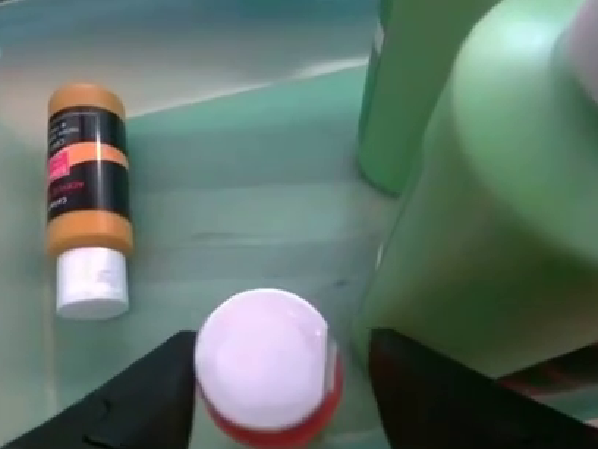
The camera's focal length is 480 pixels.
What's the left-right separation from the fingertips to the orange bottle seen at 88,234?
About 7.1 cm to the left, I think.

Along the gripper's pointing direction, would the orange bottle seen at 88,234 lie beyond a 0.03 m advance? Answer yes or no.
yes

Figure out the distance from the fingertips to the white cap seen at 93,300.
Looks like 9.7 cm.

